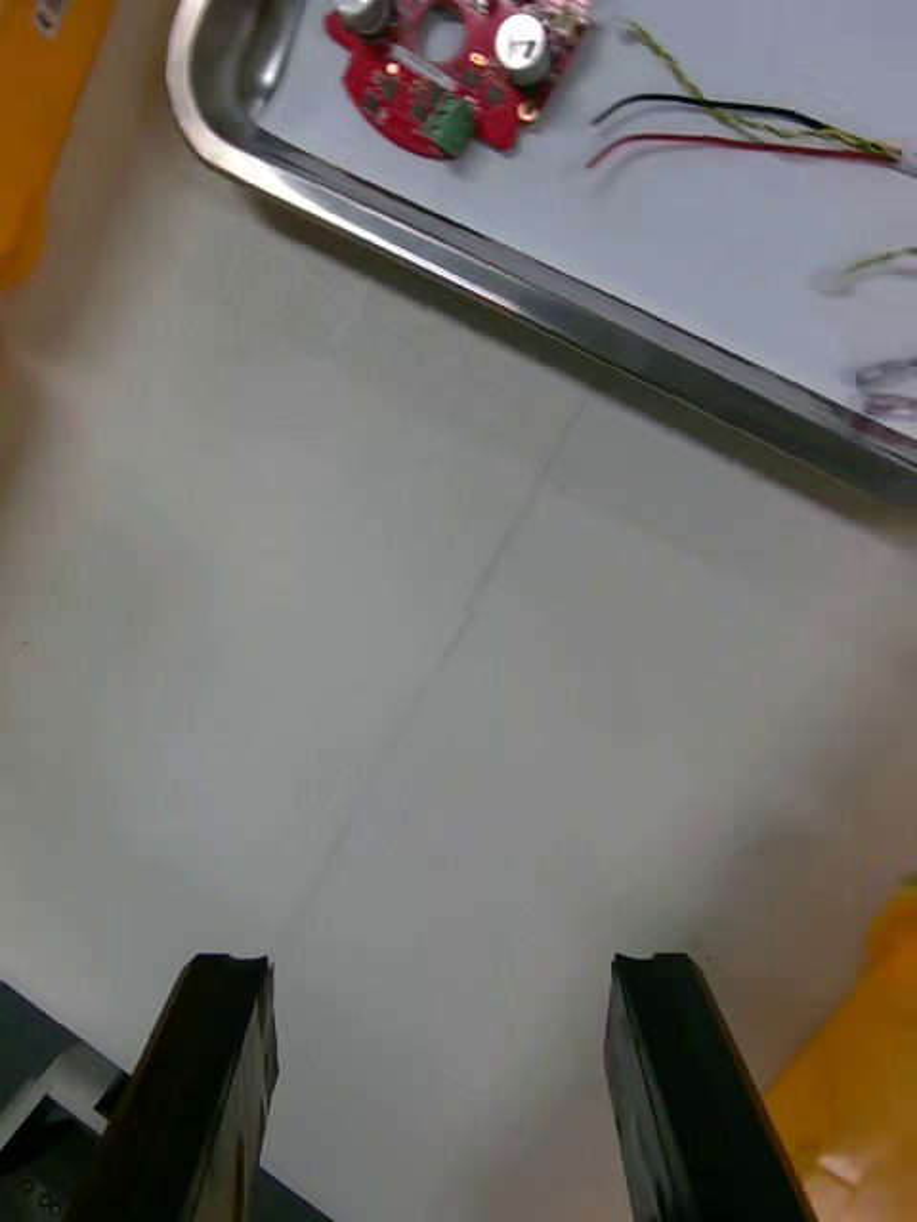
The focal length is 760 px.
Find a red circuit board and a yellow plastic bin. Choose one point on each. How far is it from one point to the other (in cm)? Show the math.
Red circuit board: at (390, 79), depth ≈ 27.0 cm
Yellow plastic bin: at (46, 62), depth ≈ 27.8 cm
Gap in the image plane ≈ 12.9 cm
Depth gap = 27.8 - 27.0 = 0.8 cm
Straight-line distance = √(gap in the image plane² + depth gap²) = √(12.9² + 0.8²) = 12.9 cm
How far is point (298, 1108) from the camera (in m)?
0.344
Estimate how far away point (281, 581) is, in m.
0.306
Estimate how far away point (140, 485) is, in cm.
31.4
